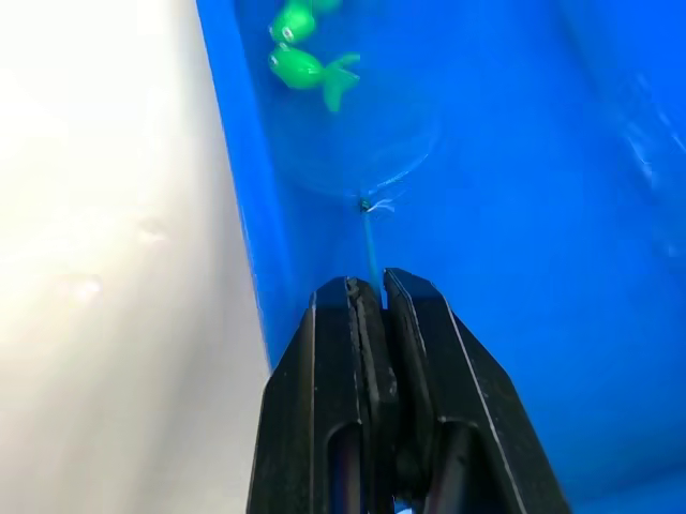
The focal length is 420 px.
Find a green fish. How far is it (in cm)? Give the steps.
Location: (298, 69)
Edge pixels: (274, 73), (355, 84)
Size in the image = √((355 − 274)² + (84 − 73)²) = 82 px
True size ≈ 3.2 cm
Distance = focal length × true size ÷ size in the image = 420 × 3.2 ÷ 82 = 16.4 cm
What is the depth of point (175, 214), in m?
0.184
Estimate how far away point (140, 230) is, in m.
0.182
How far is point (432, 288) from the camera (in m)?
0.078
